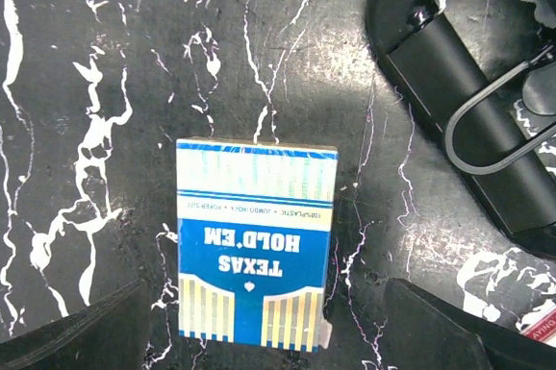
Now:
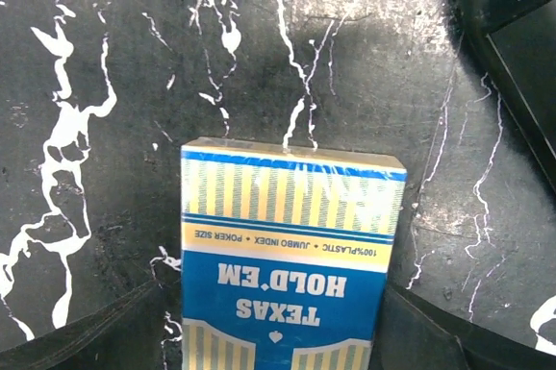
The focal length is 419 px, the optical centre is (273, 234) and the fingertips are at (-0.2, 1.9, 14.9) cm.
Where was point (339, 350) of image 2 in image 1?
[298, 296]
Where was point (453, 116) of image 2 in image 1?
[377, 116]
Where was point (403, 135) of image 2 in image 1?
[341, 130]
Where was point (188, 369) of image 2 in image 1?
[183, 317]
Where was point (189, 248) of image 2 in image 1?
[183, 216]
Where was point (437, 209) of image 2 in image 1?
[372, 188]
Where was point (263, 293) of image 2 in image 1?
[238, 250]
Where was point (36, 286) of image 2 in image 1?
[67, 260]
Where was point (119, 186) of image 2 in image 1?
[133, 177]
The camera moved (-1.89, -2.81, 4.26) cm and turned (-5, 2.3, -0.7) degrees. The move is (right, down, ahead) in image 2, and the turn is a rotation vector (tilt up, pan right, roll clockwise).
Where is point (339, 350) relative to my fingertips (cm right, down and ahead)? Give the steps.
Same point in image 1: (298, 296)
Lens distortion: small
Corrected for the turn = (298, 296) rotated by (5, -2.3, 0.7) degrees = (280, 259)
Parallax in y = 259 − 350 = -91 px
Pixels from centre = 259 − 234 = 25 px
Depth = (focal length × move down − pixels from centre × move ahead) / parallax = (419 × (-2.81) − 25 × 4.26) / (-91) = (-1177.39 − 106.5) / (-91) = -1283.89 / (-91) = 14.1 cm
Right of the camera = (x − centre x) × depth / focal length = (339 − 273) × 14.1 / 419 = 2.2 cm
Down from the camera = (y − centre y) × depth / focal length = (350 − 234) × 14.1 / 419 = 3.9 cm
From the fingertips = (right, down, depth) − fingertips = (2.2, 3.9, 14.1) − (-0.2, 1.9, 14.9) = (2.4, 2.0, -0.8) cm
Between the fingers? maybe
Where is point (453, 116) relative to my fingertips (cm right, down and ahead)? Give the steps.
Same point in image 1: (377, 116)
Lens distortion: small
Corrected for the turn = (377, 116) rotated by (5, -2.3, 0.7) degrees = (364, 78)
Parallax in x = 364 − 453 = -89 px
Pixels from centre = 364 − 273 = 91 px
Depth = (focal length × move right − pixels from centre × move ahead) / parallax = (419 × (-1.89) − 91 × 4.26) / (-89) = (-791.91 − 387.66) / (-89) = -1179.57 / (-89) = 13.3 cm
Right of the camera = (x − centre x) × depth / focal length = (453 − 273) × 13.3 / 419 = 5.7 cm
Down from the camera = (y − centre y) × depth / focal length = (116 − 234) × 13.3 / 419 = -3.7 cm
From the fingertips = (right, down, depth) − fingertips = (5.7, -3.7, 13.3) − (-0.2, 1.9, 14.9) = (5.9, -5.6, -1.6) cm
Between the fingers? no
